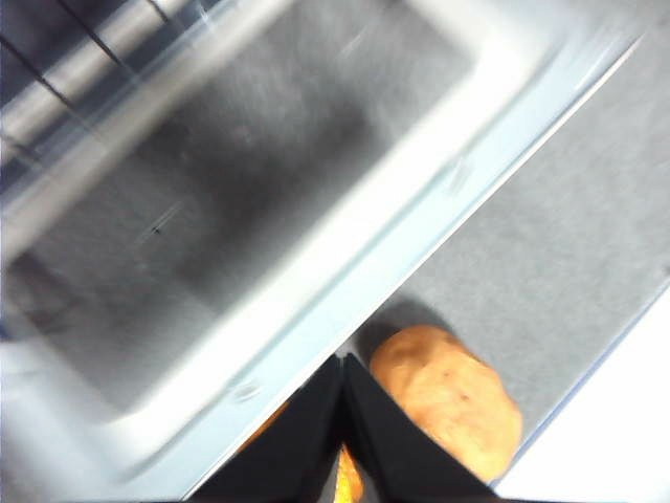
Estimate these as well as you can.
> Could you estimate how far the spot at pixel (162, 428) is from the camera (cm)?
26.8 centimetres, roughly.
> Can you tell if the spot at pixel (220, 94) is closer to the camera than the spot at pixel (612, 298)? (Y/N)
Y
> In this image, which is closer: the spot at pixel (156, 61) or the spot at pixel (499, 266)?
The spot at pixel (156, 61) is nearer.
> what's the real distance the spot at pixel (460, 348) to the spot at pixel (156, 61)
Measure in cm.
Close to 22.3 centimetres.
> Where along the depth axis is the spot at pixel (289, 286), counting from the camera (cm)?
Estimated at 27.5 centimetres.
> Q: distance between the spot at pixel (499, 266) and the spot at pixel (612, 298) (cm)?
Straight line: 8.2 centimetres.
> How far away does the spot at pixel (460, 348) sit from the point where this was shot (cm)?
Approximately 25.5 centimetres.
